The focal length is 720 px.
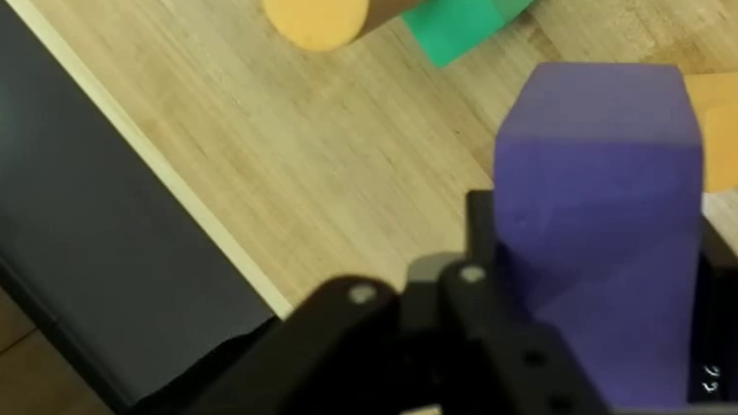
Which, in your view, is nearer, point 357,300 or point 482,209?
point 357,300

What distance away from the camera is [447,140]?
0.399m

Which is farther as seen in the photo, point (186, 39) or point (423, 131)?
point (186, 39)

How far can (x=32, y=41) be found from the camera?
2.082 metres

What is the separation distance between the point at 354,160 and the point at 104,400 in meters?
2.389

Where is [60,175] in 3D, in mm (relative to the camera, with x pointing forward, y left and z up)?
(2284, 916, 101)

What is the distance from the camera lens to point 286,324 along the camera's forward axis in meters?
0.113

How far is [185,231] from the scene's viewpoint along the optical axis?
84.31 inches

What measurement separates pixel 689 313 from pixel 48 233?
2547 millimetres

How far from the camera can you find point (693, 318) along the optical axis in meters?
0.139

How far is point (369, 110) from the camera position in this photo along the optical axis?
1.361ft

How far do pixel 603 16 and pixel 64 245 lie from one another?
7.771ft

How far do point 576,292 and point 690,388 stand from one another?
0.104ft

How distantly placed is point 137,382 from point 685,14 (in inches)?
100.67

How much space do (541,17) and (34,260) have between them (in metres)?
2.510

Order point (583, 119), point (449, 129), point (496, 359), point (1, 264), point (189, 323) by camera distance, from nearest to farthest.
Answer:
point (496, 359) → point (583, 119) → point (449, 129) → point (189, 323) → point (1, 264)

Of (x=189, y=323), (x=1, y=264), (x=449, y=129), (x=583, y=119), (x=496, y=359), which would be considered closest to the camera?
(x=496, y=359)

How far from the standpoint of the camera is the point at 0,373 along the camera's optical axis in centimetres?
238.1

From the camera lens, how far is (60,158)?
2.251 m

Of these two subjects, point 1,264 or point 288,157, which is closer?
point 288,157

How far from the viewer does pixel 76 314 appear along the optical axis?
2578 mm

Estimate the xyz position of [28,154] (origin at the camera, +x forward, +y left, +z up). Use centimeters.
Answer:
(231.0, 101.9, 16.4)

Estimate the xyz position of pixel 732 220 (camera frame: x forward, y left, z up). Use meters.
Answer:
(0.343, -0.181, -0.007)
